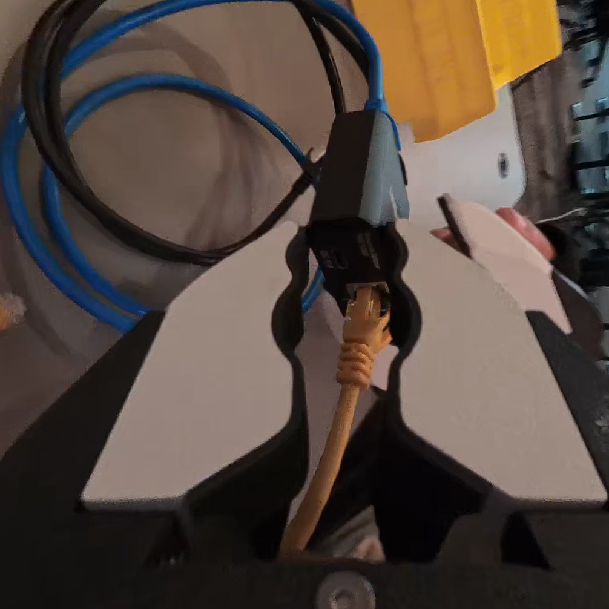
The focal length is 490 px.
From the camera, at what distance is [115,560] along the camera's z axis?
2.42 inches

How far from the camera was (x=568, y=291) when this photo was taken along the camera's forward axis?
0.629 ft

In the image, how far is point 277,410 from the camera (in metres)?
0.076

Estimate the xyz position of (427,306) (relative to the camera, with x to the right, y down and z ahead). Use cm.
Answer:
(2.5, 0.0, 9.3)

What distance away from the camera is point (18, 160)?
20.8cm

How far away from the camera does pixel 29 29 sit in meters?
0.207

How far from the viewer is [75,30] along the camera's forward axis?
0.198m

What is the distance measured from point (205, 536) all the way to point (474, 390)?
43 mm

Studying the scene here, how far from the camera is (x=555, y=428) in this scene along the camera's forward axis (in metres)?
0.069

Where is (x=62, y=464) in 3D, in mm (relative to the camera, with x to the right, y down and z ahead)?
(-32, 21, 72)

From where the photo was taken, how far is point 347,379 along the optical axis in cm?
14.2

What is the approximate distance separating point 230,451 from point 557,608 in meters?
0.043

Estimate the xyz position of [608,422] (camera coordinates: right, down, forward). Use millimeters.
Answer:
(46, 17, 70)

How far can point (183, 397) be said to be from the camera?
0.080 meters
